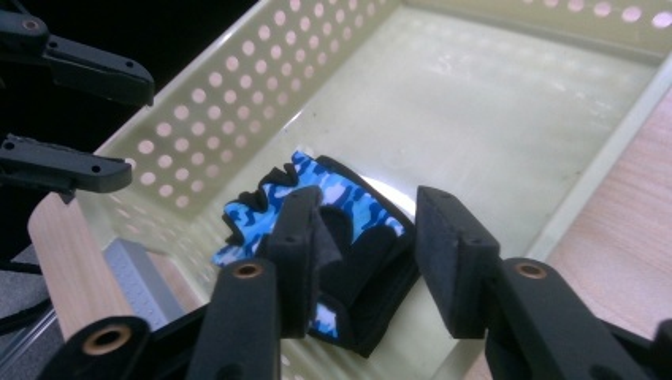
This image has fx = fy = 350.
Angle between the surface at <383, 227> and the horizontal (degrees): 19
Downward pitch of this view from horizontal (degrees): 56
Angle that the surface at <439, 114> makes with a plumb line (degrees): 90
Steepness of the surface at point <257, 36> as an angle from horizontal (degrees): 88
